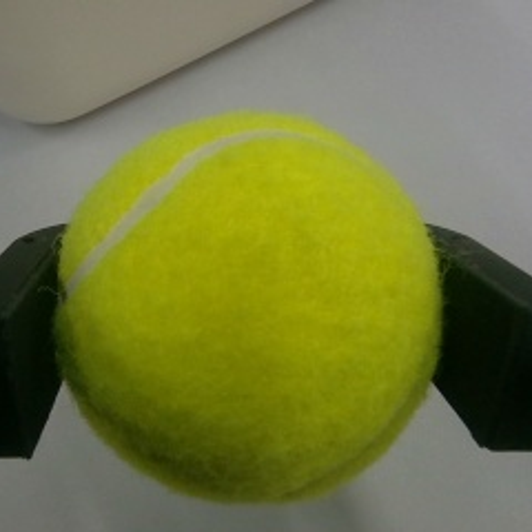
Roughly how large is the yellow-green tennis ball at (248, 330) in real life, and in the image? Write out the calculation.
Actual size ~ 6.3 cm
Opposite edges: (248, 114), (248, 499)
Apparent size = 499 - 114 = 385 px
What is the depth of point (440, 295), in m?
0.084
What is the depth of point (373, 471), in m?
0.147
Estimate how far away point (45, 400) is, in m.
0.083
